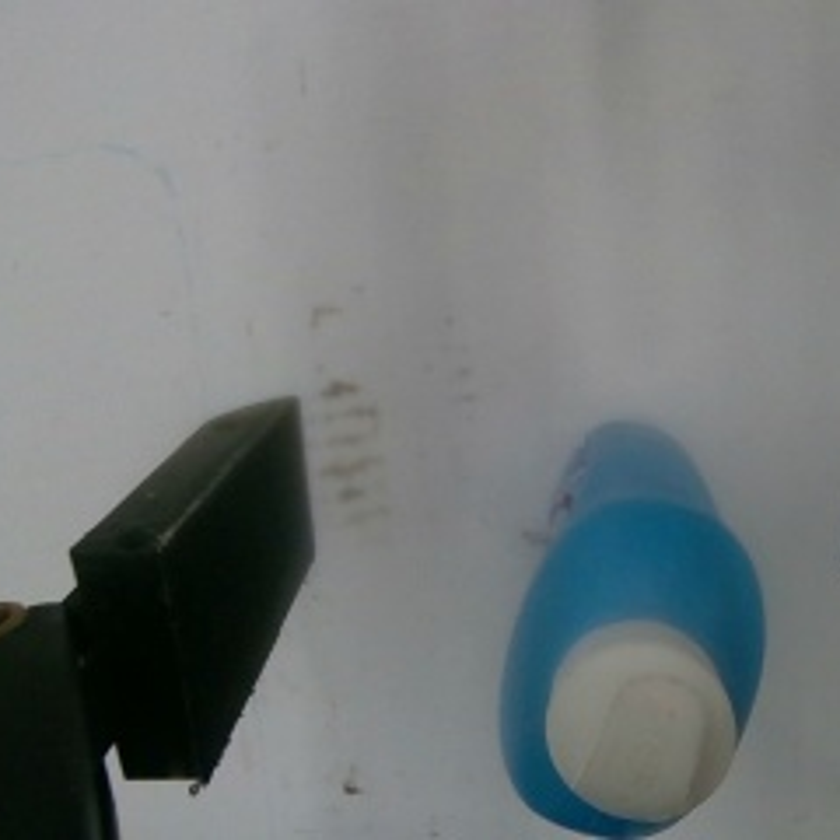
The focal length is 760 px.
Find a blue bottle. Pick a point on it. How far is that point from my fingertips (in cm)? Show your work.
Where the fingertips would meet: at (569, 471), depth ~ 11.4 cm
Blue bottle: at (635, 649), depth ~ 12.4 cm
Forward = object depth - fingertip depth = 12.4 - 11.4 = 1.0 cm
Right of the fingertips ~ 1.2 cm
Down from the fingertips ~ 3.0 cm
Straight-line distance = sqrt(forward**2 + right**2 + down**2) = sqrt(1.0**2 + 1.2**2 + 3.0**2) = 3.4 cm
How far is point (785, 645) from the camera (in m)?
0.31
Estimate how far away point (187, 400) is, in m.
0.34
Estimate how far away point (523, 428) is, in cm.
31.8
